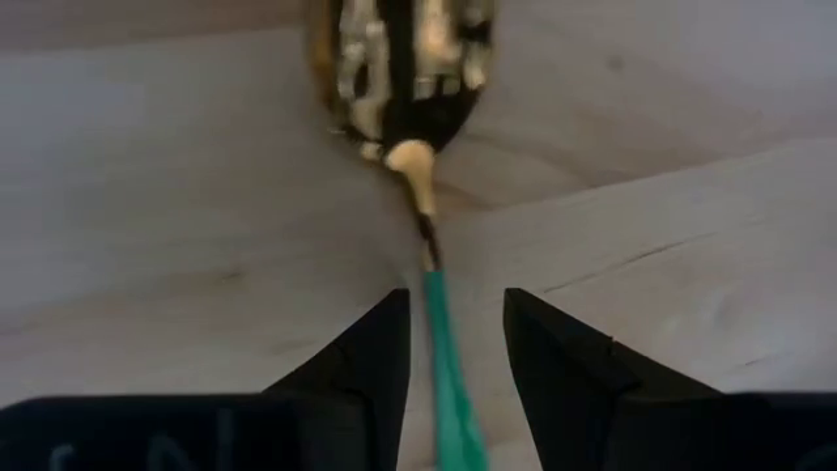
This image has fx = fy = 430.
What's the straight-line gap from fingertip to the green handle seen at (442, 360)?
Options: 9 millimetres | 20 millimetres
20 millimetres
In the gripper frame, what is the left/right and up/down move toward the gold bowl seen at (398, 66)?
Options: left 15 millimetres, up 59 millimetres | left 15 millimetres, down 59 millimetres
left 15 millimetres, up 59 millimetres
